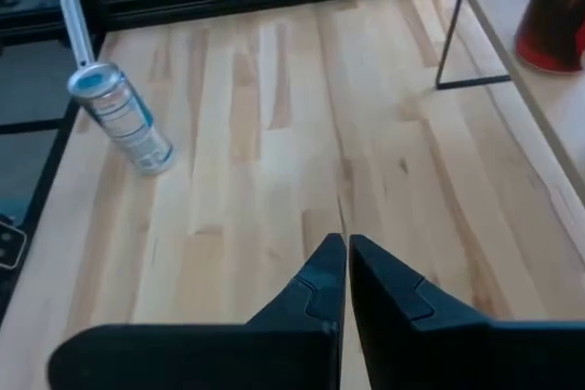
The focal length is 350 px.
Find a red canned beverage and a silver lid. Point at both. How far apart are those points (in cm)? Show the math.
Red canned beverage: at (568, 27), depth ≈ 24.4 cm
Silver lid: at (94, 80), depth ≈ 34.5 cm
Offset across the image ≈ 39.7 cm
Depth offset = 34.5 − 24.4 = 10.1 cm
Distance = √(offset across the image² + depth offset²) = √(39.7² + 10.1²) = 41.0 cm
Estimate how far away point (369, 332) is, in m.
0.081
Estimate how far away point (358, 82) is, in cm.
50.4
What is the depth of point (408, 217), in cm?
38.7
